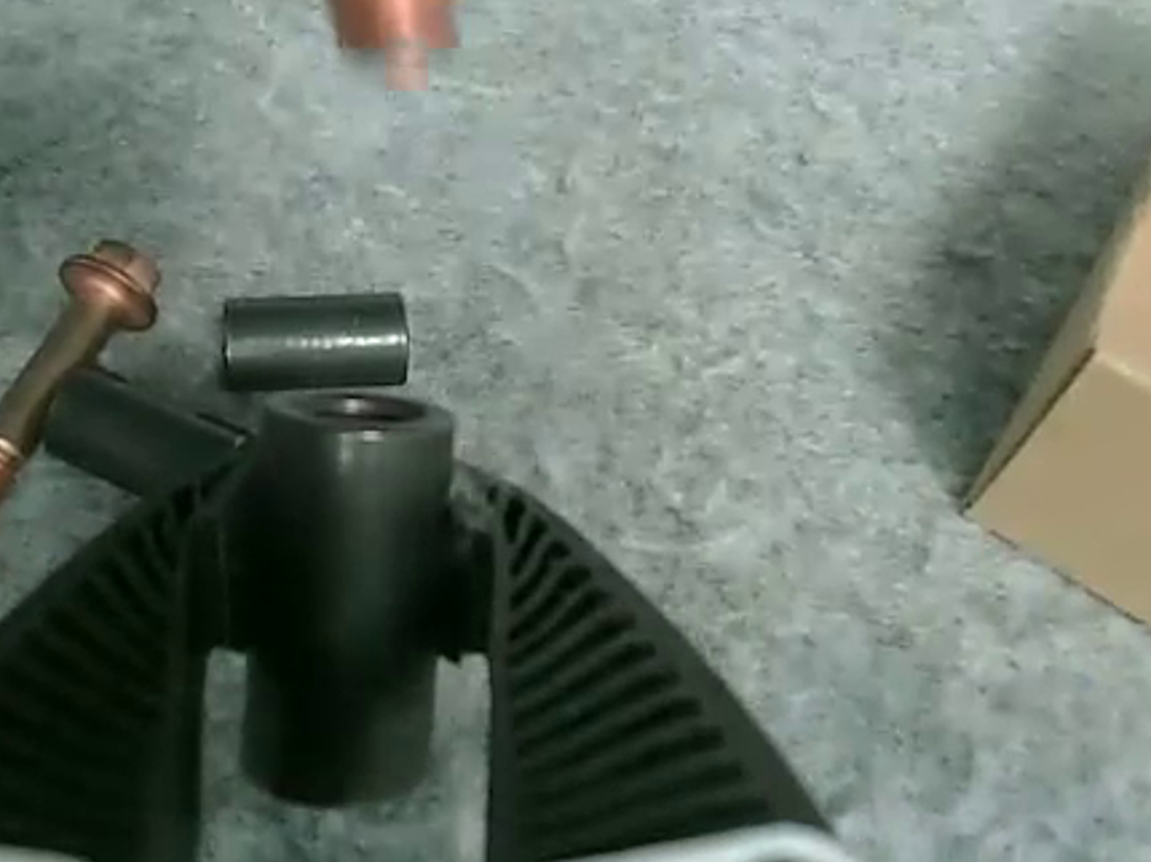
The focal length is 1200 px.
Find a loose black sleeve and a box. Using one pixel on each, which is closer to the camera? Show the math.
Loose black sleeve: pixel (311, 338), depth ≈ 22.6 cm
Box: pixel (1136, 426), depth ≈ 18.7 cm
Comparison: 18.7 < 22.6
Closer to the camera: box
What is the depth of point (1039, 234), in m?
0.27
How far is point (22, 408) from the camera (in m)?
0.22
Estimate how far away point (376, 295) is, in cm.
23.2
